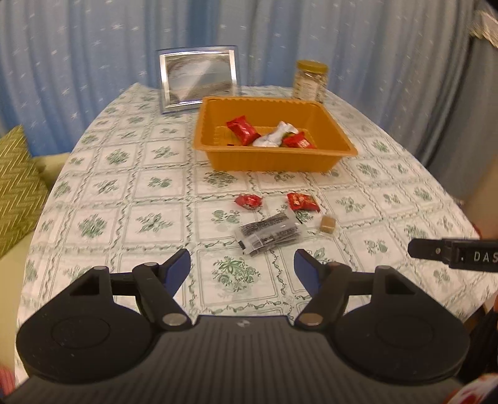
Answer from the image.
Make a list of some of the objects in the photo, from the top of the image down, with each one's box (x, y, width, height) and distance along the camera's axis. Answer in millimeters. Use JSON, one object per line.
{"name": "silver picture frame", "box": [157, 46, 82, 68], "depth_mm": 517}
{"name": "glass jar", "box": [293, 60, 35, 43], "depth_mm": 569}
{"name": "orange plastic basket", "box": [194, 97, 163, 75], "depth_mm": 331}
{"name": "red candy", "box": [226, 116, 34, 30], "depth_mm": 434}
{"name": "white candy wrapper", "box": [252, 121, 47, 26], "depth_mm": 430}
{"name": "red candy", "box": [283, 131, 33, 18], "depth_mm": 425}
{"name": "red candy", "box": [287, 193, 33, 18], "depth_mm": 330}
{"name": "red candy", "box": [235, 194, 27, 16], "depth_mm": 318}
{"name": "clear plastic packet", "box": [235, 209, 67, 47], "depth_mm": 270}
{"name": "small brown candy", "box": [319, 215, 17, 19], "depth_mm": 302}

